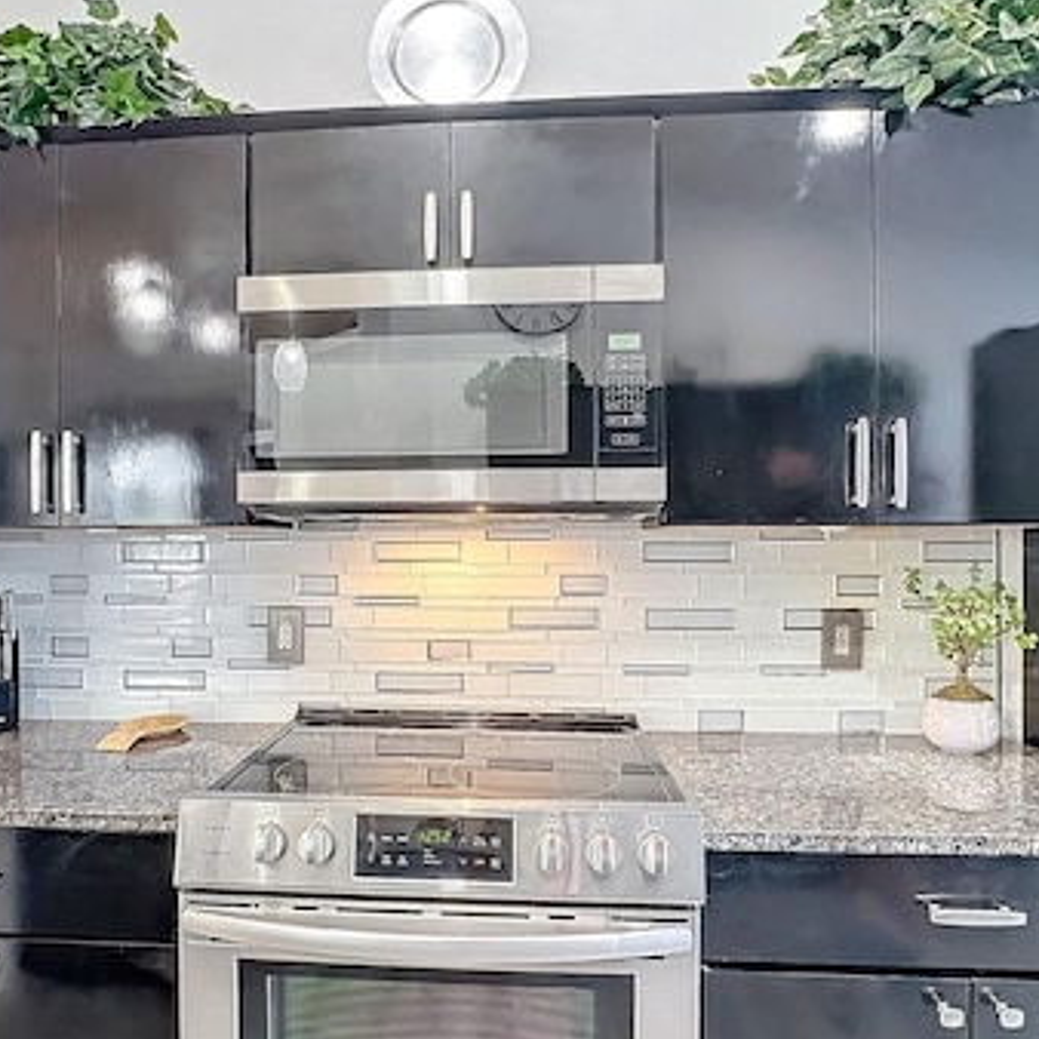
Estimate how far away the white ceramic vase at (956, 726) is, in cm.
205.9
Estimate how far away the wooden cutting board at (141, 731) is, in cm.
218.2
